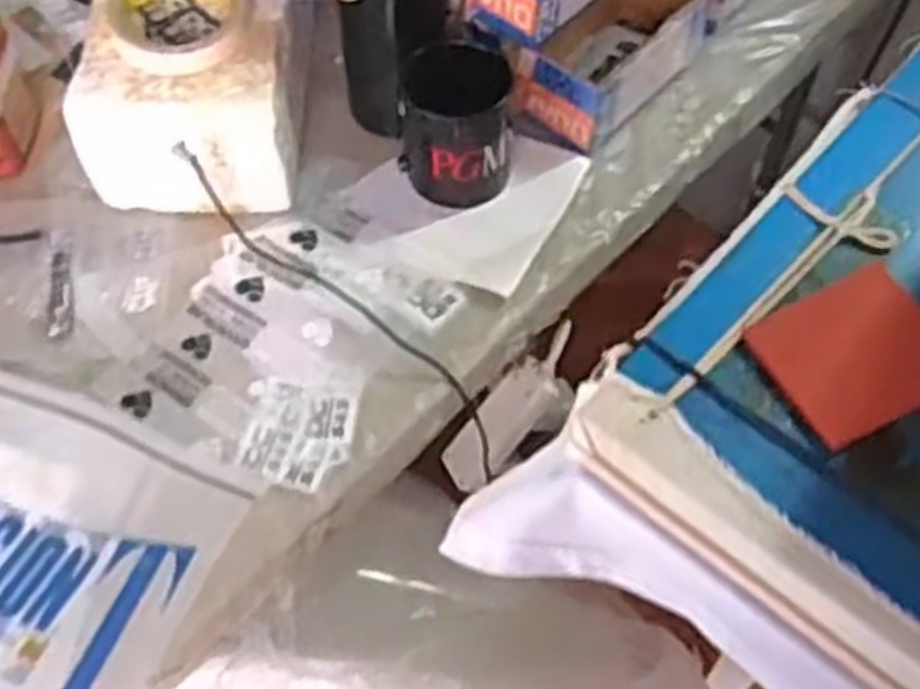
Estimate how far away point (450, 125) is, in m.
0.774
